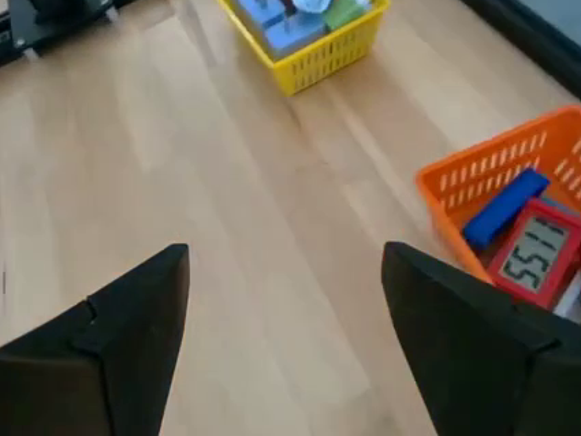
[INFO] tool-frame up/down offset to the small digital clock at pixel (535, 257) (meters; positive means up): -0.074
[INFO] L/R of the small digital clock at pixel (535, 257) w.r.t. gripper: right
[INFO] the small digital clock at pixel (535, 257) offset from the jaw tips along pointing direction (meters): 0.131
